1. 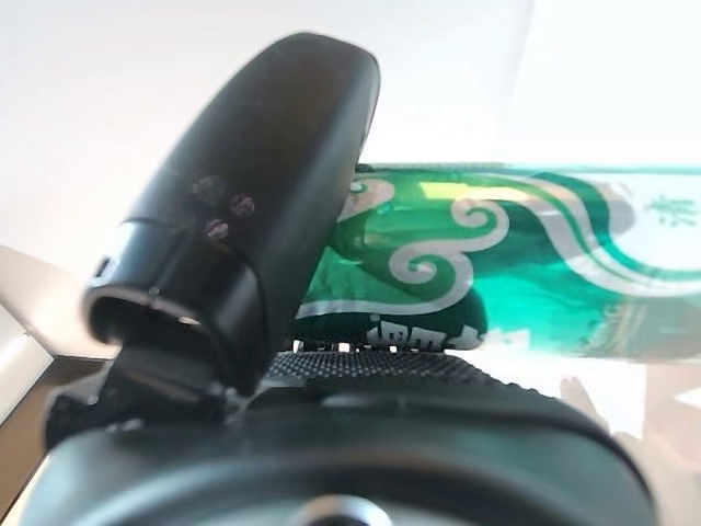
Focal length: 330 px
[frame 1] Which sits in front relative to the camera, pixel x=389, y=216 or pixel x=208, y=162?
Pixel x=208, y=162
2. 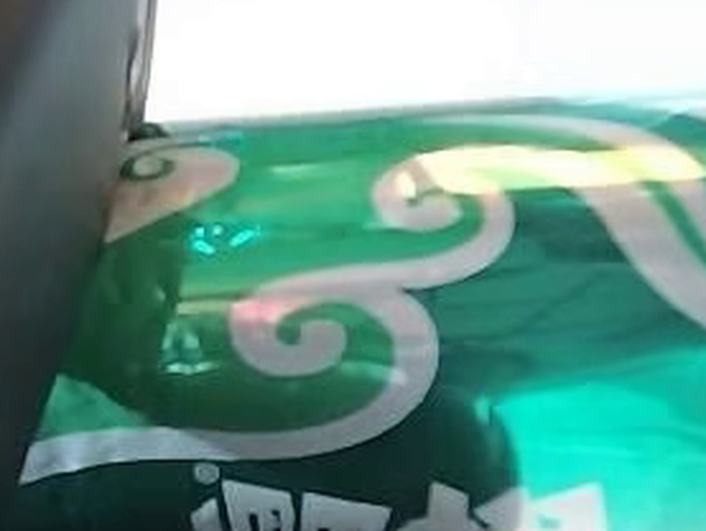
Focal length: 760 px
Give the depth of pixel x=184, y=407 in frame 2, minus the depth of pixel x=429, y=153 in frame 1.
-9.2 inches
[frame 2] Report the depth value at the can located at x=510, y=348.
3.3 inches
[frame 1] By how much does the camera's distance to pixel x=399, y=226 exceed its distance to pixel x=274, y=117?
0.8 inches
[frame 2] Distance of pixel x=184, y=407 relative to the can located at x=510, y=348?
1.3 inches
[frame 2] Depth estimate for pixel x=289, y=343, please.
3.0 inches
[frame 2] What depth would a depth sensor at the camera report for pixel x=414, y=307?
3.1 inches
